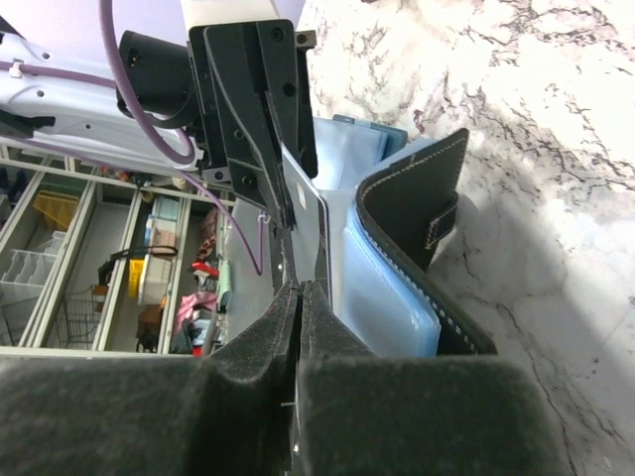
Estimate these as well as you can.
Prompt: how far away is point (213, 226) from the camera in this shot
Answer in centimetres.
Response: Approximately 310.6 cm

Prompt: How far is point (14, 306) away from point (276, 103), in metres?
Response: Approximately 2.547 m

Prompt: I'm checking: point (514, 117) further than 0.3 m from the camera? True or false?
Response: False

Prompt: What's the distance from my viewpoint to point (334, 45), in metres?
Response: Approximately 0.488 m

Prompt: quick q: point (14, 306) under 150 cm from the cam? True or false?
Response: False

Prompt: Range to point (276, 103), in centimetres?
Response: Approximately 21.9 cm

